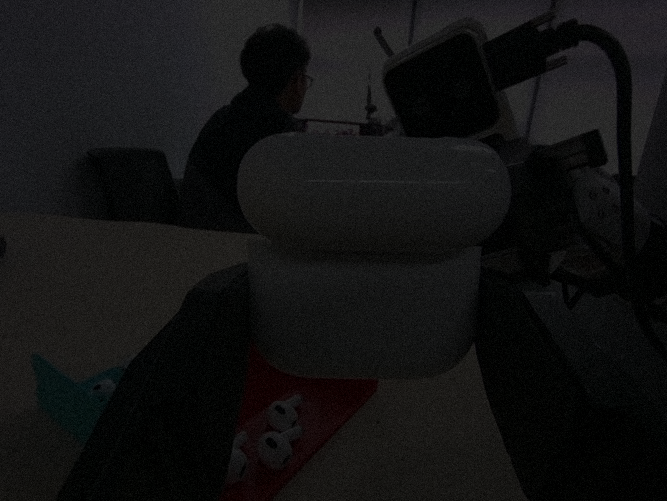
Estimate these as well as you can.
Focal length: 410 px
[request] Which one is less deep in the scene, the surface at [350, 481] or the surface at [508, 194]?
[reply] surface at [508, 194]
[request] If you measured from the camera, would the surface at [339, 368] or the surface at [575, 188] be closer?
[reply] surface at [339, 368]
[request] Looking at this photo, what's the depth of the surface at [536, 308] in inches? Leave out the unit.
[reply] 3
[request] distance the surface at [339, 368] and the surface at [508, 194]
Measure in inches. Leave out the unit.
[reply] 2
